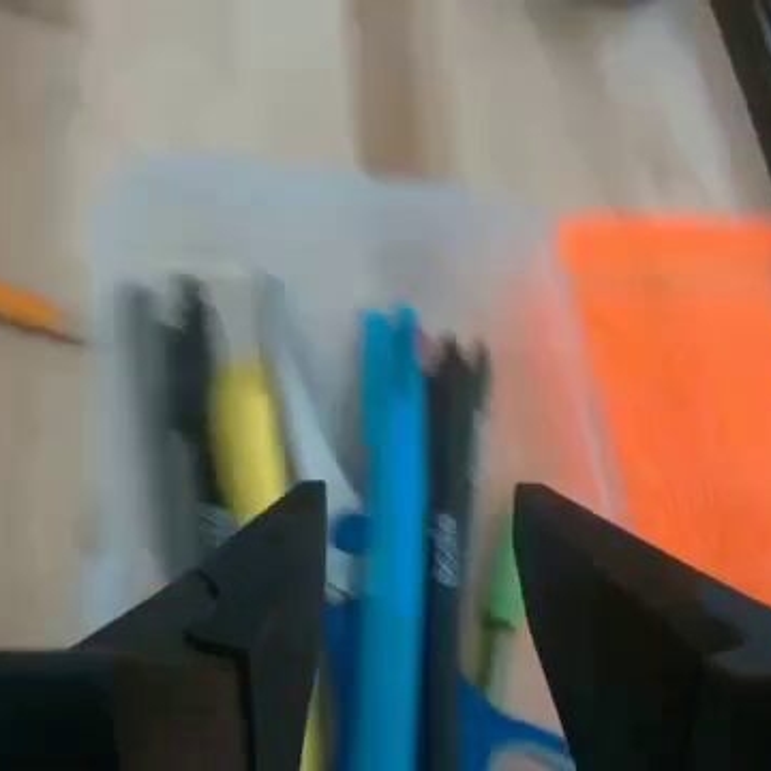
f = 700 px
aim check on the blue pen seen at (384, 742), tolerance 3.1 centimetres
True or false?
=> false
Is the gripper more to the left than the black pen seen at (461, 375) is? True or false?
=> true
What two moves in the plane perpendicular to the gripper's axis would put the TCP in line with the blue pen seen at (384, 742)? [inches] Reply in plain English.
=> The in-plane displacement from the gripper axis to the blue pen seen at (384, 742) amounts to 0.2 inches left and 2.5 inches down.
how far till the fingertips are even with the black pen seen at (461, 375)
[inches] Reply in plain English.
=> In the gripper's forward direction, the gap from the tips to the black pen seen at (461, 375) measures 4.1 inches.
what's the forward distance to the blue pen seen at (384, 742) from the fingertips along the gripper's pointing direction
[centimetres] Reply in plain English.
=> The fingertips would draw level with the blue pen seen at (384, 742) after a forward move of 1.5 centimetres.
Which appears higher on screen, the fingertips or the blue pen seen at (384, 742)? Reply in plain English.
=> In the image, the fingertips appear higher than the blue pen seen at (384, 742).
